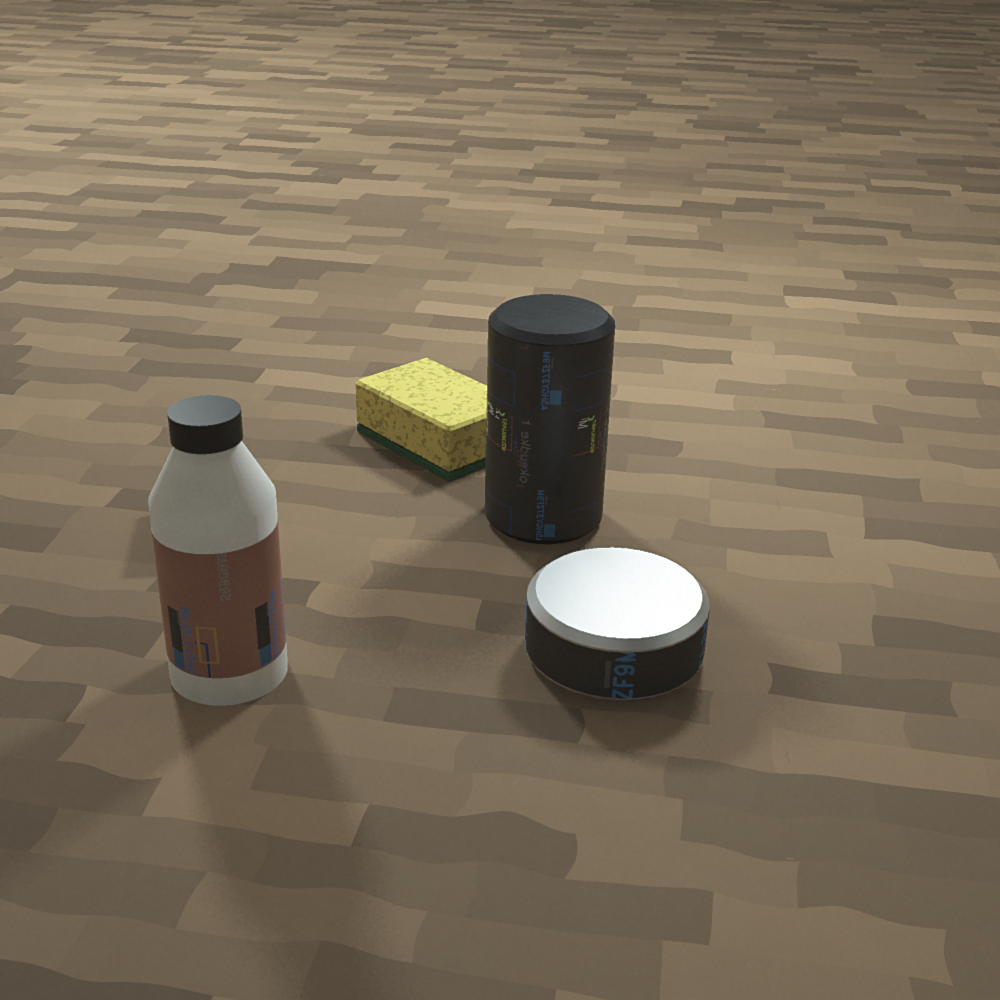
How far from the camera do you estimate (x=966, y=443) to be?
835 mm

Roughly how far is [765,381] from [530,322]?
0.299 meters

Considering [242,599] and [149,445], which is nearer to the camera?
[242,599]

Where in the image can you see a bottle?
[217,558]

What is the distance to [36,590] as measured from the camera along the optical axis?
0.663 m

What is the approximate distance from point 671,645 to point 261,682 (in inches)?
7.23

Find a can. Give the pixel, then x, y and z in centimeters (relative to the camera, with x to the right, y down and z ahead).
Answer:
(547, 416), at (2.4, -4.3, 67.3)

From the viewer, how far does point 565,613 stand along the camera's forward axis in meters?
0.593

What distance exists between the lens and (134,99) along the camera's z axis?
164.8cm

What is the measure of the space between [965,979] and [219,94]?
1.498 metres

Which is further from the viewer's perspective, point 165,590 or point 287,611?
point 287,611

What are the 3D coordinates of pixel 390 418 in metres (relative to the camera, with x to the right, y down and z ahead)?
(-0.066, -0.049, 0.797)

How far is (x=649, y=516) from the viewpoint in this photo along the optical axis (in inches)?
29.28

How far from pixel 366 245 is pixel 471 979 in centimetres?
81.2

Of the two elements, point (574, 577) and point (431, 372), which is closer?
point (574, 577)

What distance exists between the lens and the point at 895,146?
1519 millimetres

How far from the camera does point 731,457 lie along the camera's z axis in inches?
31.92

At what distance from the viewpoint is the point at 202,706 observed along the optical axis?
58.4cm

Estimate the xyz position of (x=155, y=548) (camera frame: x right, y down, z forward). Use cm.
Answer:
(-14.7, 2.1, 56.2)
